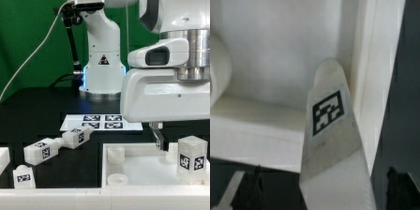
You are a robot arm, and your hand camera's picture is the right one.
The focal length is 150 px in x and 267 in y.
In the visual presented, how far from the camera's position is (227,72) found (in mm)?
144

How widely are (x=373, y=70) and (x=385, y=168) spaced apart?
0.305 ft

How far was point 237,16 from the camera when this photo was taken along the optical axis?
0.452ft

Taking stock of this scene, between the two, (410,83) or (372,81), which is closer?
(372,81)

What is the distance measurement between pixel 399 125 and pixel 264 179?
0.537 ft

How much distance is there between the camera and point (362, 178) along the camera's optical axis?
0.069 metres

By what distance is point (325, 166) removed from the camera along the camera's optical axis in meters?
0.070

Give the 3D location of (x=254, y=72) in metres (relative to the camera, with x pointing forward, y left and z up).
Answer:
(0.151, 0.063, 0.018)

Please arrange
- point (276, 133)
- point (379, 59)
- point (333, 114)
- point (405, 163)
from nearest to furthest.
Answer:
point (333, 114) < point (379, 59) < point (276, 133) < point (405, 163)

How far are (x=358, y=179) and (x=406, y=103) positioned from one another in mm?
121

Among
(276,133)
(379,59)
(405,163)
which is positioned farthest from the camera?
(405,163)

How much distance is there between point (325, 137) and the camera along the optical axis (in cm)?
8.2

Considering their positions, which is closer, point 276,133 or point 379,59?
point 379,59

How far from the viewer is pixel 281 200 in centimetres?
19.5

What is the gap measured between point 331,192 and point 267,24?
10.9 centimetres

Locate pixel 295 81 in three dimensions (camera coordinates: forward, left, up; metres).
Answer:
(0.153, 0.022, 0.012)

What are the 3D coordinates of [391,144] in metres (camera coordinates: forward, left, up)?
(0.173, -0.087, -0.027)

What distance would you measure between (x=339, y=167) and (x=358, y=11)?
94 millimetres

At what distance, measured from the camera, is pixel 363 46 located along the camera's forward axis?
0.388ft

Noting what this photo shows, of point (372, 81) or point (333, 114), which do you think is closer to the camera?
point (333, 114)

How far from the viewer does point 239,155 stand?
0.145 metres

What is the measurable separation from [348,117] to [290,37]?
8.3 cm

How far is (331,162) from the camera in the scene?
70 mm
